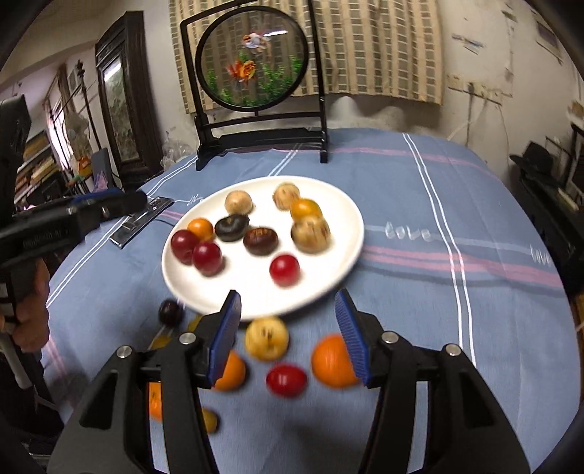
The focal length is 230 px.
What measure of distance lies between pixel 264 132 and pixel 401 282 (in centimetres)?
49.8

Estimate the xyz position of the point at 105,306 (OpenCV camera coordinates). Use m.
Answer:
(-0.267, 0.099, 0.234)

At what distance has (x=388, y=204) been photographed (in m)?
0.317

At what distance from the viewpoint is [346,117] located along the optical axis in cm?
100.4

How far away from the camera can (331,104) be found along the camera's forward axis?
98.3 centimetres

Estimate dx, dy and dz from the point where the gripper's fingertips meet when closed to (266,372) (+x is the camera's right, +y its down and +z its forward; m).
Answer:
(-0.020, 0.079, 0.037)

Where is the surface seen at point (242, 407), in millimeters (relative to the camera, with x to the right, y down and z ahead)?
(-38, 138, 143)

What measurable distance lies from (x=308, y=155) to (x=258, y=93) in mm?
206

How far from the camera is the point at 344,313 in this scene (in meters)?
0.104

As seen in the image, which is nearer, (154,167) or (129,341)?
(129,341)

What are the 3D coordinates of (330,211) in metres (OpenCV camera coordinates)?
(0.056, -0.036, 0.303)

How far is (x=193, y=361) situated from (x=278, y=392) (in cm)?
10.4

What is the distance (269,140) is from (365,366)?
1.874 feet

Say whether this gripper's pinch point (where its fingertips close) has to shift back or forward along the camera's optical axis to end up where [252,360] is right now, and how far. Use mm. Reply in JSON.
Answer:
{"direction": "forward", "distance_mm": 47}

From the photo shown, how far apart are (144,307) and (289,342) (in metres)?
0.187

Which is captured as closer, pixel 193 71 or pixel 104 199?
pixel 104 199

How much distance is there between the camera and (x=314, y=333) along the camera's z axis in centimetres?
19.1

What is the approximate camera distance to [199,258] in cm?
23.8

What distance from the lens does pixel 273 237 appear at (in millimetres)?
266

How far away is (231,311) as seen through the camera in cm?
9.9

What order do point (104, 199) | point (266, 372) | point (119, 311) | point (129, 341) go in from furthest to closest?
point (119, 311)
point (129, 341)
point (266, 372)
point (104, 199)

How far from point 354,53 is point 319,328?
1071 millimetres

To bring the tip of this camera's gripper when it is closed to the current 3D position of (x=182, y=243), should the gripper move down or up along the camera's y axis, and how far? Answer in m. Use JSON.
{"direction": "up", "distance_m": 0.031}

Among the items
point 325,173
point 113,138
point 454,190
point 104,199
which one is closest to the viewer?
point 104,199

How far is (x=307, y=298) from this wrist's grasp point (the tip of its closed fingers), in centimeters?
5.8

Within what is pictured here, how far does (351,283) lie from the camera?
0.227 metres

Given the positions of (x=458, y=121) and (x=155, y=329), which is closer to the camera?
(x=155, y=329)
